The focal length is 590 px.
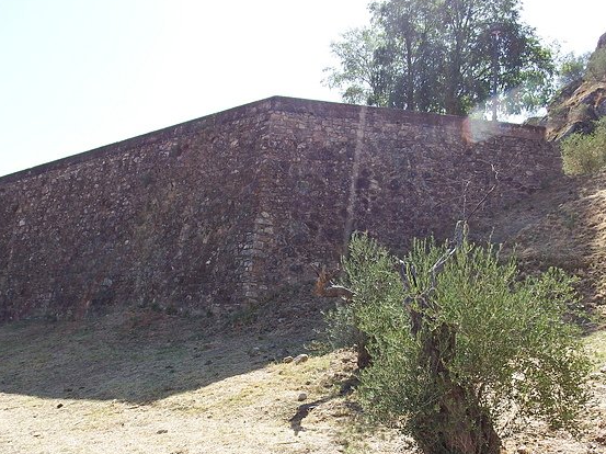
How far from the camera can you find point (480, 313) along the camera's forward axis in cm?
452

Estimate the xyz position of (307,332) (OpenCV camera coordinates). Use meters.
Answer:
(0.07, 1.87, 10.35)

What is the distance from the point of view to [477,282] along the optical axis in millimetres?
4797

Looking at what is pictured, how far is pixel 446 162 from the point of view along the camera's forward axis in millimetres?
14753

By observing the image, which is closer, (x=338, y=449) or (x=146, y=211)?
(x=338, y=449)

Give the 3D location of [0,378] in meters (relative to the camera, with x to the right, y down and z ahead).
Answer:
(-5.92, 2.97, 10.98)

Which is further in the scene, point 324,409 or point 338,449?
point 324,409

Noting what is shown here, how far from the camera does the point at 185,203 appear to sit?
14586 mm

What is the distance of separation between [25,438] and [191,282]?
6384 mm

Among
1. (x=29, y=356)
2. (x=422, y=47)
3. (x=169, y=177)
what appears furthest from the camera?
(x=422, y=47)

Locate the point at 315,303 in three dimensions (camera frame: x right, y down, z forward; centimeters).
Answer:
(23, 150, 1157)

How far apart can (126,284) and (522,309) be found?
38.7 feet

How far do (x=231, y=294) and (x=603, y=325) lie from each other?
22.6 feet

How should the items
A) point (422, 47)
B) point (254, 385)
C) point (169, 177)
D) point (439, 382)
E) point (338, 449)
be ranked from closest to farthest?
point (439, 382) < point (338, 449) < point (254, 385) < point (169, 177) < point (422, 47)

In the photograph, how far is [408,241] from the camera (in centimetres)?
1368

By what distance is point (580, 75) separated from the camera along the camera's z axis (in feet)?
141

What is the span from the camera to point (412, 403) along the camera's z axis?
4.50m

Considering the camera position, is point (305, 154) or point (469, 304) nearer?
point (469, 304)

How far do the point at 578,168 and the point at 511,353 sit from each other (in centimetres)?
1588

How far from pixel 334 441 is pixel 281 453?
535mm

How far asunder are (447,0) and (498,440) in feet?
74.2

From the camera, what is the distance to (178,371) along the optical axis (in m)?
9.26

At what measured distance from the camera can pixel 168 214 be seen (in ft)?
48.7
